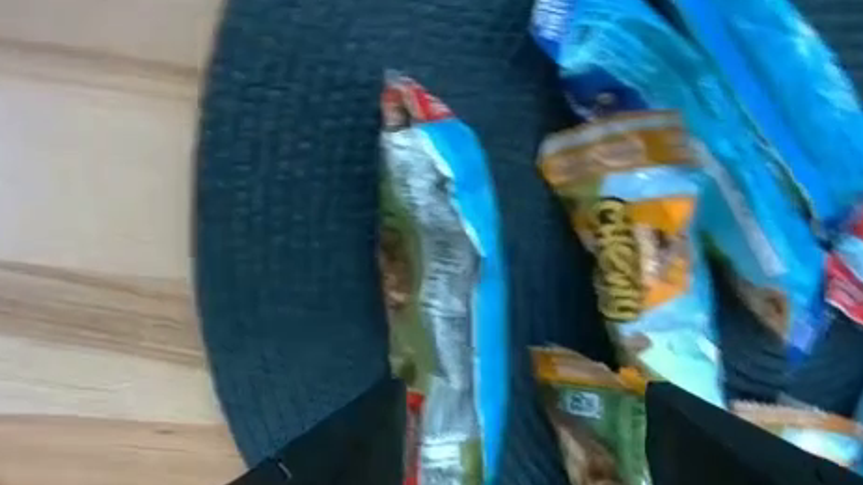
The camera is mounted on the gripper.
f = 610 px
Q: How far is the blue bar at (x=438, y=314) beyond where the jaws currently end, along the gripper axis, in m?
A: 0.045 m
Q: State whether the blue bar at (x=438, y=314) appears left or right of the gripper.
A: left
